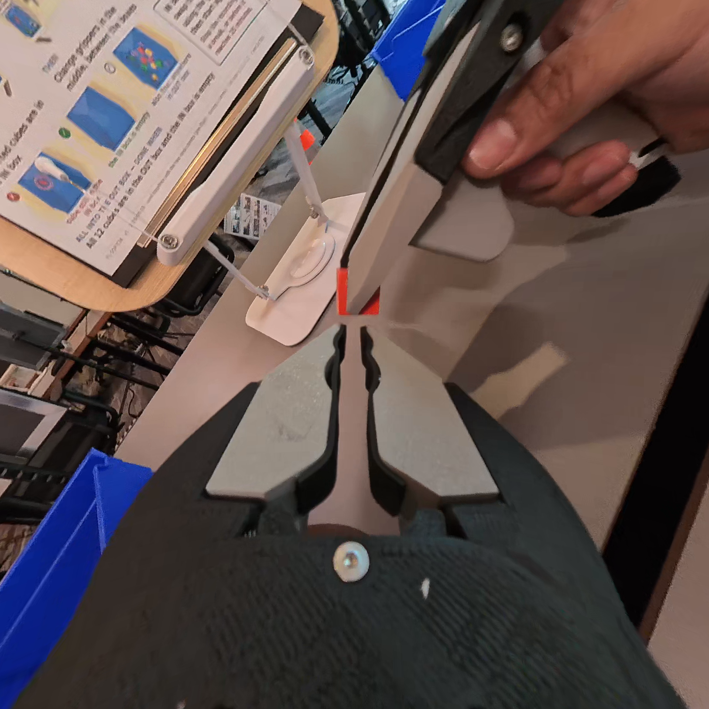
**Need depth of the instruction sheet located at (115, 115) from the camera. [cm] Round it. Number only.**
22

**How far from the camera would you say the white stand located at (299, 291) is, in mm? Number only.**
376

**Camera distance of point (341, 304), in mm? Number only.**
144

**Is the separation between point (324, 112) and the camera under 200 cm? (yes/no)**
no

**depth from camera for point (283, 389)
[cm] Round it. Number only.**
9

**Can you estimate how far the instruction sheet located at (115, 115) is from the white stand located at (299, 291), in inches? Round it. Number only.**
8

